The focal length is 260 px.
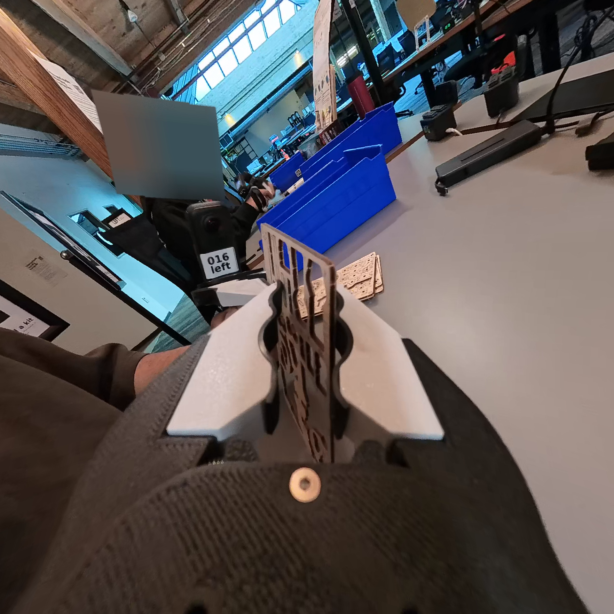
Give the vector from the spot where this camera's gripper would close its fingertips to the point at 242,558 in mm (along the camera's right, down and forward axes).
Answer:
(-10, 55, -112)

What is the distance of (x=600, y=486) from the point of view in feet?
0.423

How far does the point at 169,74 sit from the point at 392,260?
6656 mm

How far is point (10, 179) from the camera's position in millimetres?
3353

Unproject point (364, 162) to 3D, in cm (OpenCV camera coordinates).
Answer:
(10.1, -25.4, 45.4)

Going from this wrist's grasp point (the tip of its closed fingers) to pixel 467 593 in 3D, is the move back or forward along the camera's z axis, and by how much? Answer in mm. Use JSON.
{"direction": "back", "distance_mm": 114}

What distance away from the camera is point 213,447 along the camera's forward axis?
6.2 centimetres

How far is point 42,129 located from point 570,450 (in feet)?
22.216

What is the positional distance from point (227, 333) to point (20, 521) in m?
0.276

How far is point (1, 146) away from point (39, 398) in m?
5.327

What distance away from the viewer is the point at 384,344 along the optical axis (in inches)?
3.57

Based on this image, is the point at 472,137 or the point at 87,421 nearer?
the point at 87,421

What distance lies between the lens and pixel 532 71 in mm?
1755

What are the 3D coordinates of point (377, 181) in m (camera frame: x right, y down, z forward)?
(0.131, -0.233, 0.480)

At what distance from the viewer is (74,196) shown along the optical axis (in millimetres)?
4218

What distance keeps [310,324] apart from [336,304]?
25mm

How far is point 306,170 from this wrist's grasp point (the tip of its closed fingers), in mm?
869

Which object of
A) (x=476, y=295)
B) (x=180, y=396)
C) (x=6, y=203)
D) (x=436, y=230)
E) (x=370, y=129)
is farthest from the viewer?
(x=6, y=203)

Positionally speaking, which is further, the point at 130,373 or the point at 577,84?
the point at 577,84

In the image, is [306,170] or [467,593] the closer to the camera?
[467,593]

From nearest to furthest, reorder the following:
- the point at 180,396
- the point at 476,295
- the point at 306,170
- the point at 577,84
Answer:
the point at 180,396 → the point at 476,295 → the point at 577,84 → the point at 306,170

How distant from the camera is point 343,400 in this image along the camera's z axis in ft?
0.238

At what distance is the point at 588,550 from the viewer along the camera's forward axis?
0.390ft

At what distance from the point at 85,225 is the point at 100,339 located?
6.669 feet

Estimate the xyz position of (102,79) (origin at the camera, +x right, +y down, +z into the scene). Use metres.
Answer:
(-3.403, -3.775, 4.280)

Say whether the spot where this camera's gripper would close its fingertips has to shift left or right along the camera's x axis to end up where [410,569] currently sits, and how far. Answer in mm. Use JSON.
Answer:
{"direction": "right", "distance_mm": 16}

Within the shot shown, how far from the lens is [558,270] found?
0.219m
